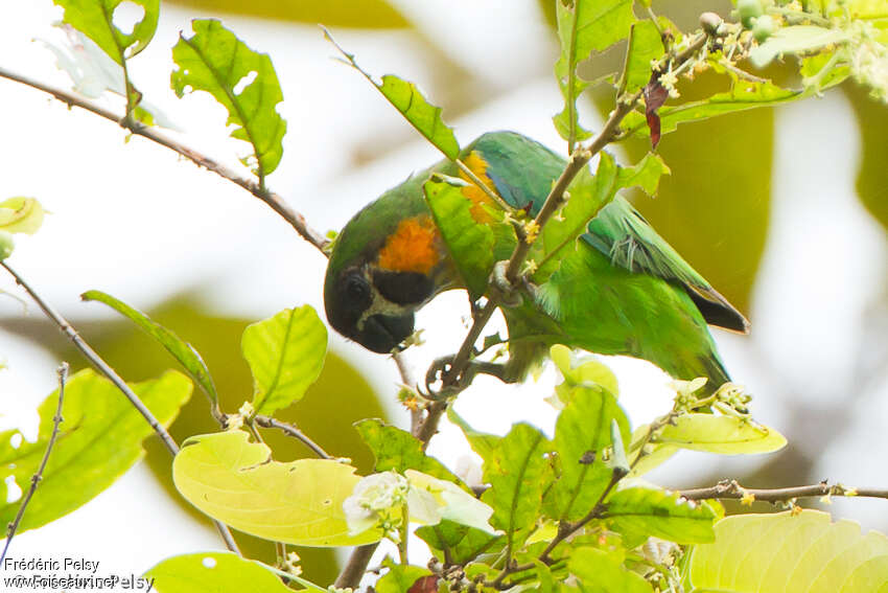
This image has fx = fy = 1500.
Input: Camera distance of the point at (219, 283) (centimeters)? Leave out the unit.
Output: 52.5
Input: Camera distance of the green parrot near (553, 311) (centimeters)? Leave out the unit.
Output: 40.5
Input: Camera distance of the point at (284, 488) (centimeters)? Leave out the unit.
Output: 24.8
